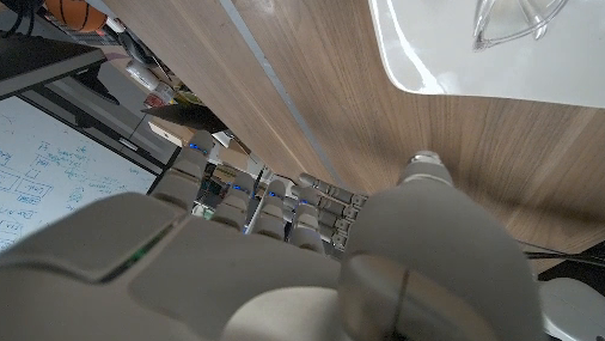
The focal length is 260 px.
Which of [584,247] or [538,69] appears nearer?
[538,69]

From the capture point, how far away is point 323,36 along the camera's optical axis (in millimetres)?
283

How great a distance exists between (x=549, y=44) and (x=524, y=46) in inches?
0.55

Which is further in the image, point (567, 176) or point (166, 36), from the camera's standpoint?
point (166, 36)

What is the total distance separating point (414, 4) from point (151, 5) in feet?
1.164

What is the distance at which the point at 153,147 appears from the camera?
80.00 inches

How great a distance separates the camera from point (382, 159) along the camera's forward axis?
0.457m

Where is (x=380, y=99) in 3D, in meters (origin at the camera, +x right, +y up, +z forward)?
(0.099, 0.081, 0.327)

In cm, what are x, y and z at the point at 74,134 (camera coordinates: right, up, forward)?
(-134.2, 19.5, 164.7)

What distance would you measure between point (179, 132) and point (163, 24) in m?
0.840

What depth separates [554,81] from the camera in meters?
0.192

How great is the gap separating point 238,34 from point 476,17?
0.879ft

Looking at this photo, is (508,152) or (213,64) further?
(213,64)

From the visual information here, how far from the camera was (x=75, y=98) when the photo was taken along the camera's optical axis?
5.345ft

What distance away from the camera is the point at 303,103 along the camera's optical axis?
0.417 m

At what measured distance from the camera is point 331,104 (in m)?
0.384

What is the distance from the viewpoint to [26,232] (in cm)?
155.2

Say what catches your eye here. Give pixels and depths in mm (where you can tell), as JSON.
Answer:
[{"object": "glasses", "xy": [526, 0]}, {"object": "plate", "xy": [441, 49], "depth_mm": 213}]
